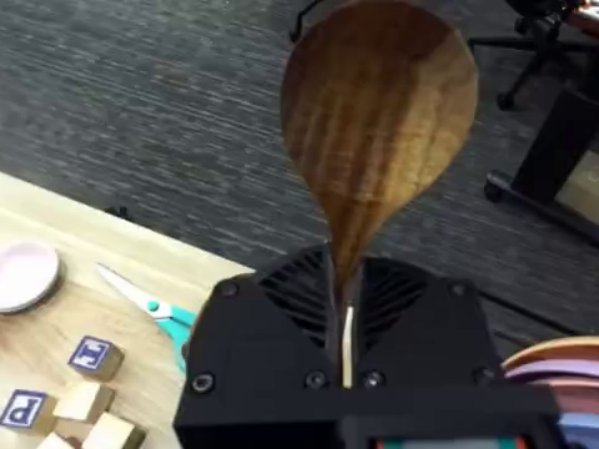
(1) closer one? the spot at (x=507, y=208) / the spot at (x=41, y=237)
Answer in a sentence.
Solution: The spot at (x=41, y=237) sits closer.
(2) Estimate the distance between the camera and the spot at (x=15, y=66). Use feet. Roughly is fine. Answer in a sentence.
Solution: That's 7 ft.
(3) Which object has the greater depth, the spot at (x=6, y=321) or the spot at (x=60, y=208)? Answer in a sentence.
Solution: That's the spot at (x=60, y=208).
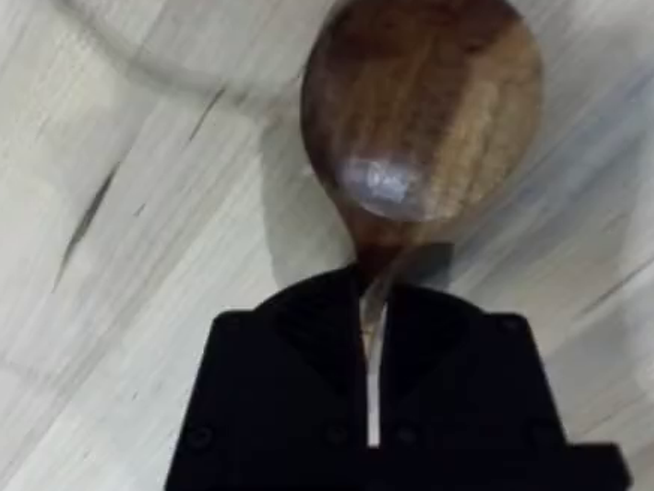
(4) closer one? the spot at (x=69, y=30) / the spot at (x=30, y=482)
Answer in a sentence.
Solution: The spot at (x=69, y=30) sits closer.
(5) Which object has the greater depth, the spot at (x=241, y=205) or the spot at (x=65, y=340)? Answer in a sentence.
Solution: That's the spot at (x=65, y=340).
